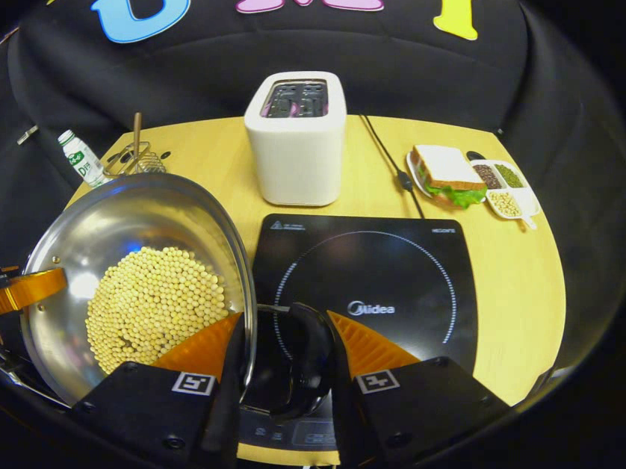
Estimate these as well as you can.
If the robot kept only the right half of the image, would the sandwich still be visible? Yes.
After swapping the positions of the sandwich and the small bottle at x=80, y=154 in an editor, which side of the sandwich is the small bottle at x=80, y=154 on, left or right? Right.
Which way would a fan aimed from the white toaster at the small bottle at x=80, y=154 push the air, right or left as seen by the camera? Left.
